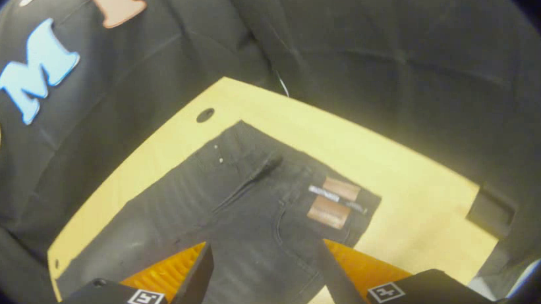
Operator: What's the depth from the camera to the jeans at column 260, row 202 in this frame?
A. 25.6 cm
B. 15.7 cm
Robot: A
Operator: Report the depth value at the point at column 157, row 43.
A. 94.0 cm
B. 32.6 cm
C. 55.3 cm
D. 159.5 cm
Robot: C
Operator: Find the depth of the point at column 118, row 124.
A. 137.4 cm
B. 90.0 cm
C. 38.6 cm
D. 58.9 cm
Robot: D
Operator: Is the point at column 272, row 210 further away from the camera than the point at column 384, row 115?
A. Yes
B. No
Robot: B
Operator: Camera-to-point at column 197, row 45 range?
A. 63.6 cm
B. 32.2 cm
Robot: A
